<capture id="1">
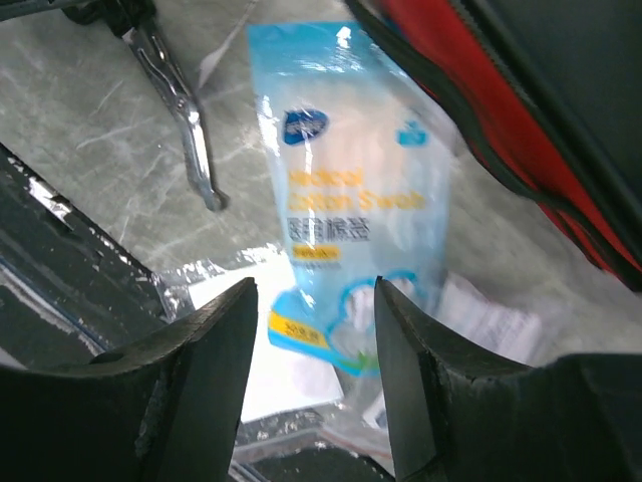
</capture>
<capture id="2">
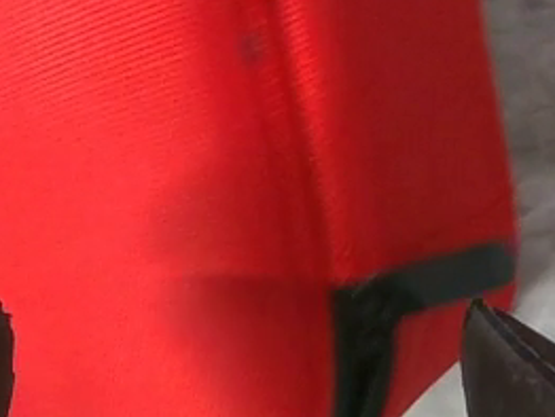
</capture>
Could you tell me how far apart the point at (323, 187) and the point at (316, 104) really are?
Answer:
The real-world distance between the point at (323, 187) and the point at (316, 104) is approximately 1.5 centimeters.
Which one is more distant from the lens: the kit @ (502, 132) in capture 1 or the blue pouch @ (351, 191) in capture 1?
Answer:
Of the kit @ (502, 132) in capture 1 and the blue pouch @ (351, 191) in capture 1, the one with the larger depth is the blue pouch.
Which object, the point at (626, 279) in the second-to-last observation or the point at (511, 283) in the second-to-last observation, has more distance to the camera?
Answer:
Between the point at (626, 279) in the second-to-last observation and the point at (511, 283) in the second-to-last observation, the one lying at greater depth is the point at (511, 283) in the second-to-last observation.
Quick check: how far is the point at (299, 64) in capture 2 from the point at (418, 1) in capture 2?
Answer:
The point at (299, 64) in capture 2 and the point at (418, 1) in capture 2 sit about 3.9 centimeters from each other.
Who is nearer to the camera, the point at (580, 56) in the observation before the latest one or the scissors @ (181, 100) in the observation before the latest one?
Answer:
Of the point at (580, 56) in the observation before the latest one and the scissors @ (181, 100) in the observation before the latest one, the shallower in depth is the point at (580, 56) in the observation before the latest one.
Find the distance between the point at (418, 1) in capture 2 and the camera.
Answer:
The point at (418, 1) in capture 2 appears at a camera distance of 17.2 centimeters.
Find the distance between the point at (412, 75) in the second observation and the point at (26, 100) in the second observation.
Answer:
The direct distance between the point at (412, 75) in the second observation and the point at (26, 100) in the second observation works out to 8.0 centimeters.
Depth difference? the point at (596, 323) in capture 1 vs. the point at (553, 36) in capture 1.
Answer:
The depth of the point at (596, 323) in capture 1 exceeds that of the point at (553, 36) in capture 1 by 3.4 centimeters.
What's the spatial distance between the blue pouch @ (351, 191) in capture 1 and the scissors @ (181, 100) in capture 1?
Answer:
The straight-line distance between the blue pouch @ (351, 191) in capture 1 and the scissors @ (181, 100) in capture 1 is 9.9 centimeters.
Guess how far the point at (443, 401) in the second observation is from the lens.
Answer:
Looking through the camera, the point at (443, 401) in the second observation is about 25.4 centimeters away.
